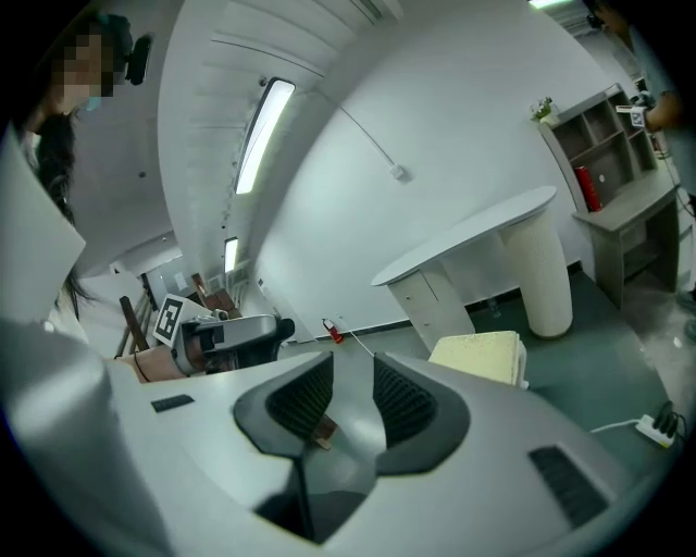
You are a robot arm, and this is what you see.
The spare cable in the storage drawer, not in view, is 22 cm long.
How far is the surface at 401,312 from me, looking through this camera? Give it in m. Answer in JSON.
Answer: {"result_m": 1.61}
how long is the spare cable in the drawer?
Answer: The spare cable is 22 cm long.
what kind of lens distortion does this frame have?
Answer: strong fisheye with dark corners
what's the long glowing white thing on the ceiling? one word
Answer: light
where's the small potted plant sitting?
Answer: on top of the shelf unit
